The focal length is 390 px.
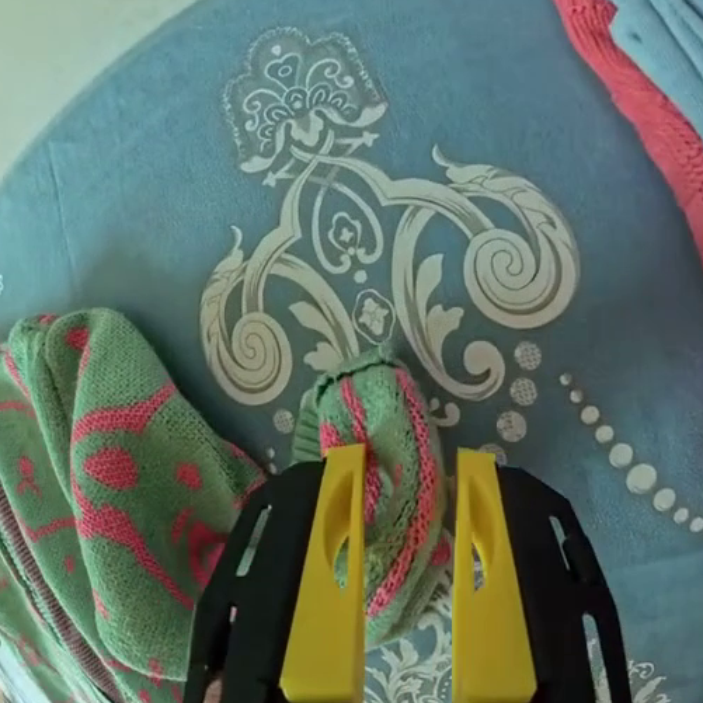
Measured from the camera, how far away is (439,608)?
0.719ft

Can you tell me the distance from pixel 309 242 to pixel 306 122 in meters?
0.087

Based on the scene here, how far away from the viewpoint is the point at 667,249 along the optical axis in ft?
0.603

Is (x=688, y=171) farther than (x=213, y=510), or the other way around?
(x=213, y=510)

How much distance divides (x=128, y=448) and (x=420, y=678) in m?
0.276

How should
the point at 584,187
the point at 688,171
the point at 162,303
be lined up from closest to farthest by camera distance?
the point at 688,171, the point at 584,187, the point at 162,303

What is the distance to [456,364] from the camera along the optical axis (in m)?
0.224

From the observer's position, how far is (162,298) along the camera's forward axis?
0.961 ft

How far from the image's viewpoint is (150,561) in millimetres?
222

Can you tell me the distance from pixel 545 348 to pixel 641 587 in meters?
0.174

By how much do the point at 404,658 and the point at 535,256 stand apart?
0.960 feet

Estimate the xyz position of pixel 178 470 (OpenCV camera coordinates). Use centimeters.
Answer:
(-12.0, 7.4, 24.9)

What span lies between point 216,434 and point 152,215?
0.181m

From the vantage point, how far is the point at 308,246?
254 mm

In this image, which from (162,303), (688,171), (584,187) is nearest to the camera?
(688,171)

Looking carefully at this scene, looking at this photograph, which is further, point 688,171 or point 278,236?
point 278,236

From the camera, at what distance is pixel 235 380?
273 millimetres

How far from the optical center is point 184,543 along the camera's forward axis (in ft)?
0.791

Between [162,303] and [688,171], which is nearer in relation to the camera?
[688,171]

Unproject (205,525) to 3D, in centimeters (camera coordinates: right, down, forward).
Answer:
(-10.6, 11.4, 24.9)

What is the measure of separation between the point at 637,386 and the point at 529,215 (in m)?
0.116

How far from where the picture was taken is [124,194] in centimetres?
30.7

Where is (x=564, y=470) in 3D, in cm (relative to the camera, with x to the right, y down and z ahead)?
(12.6, 6.5, 20.2)
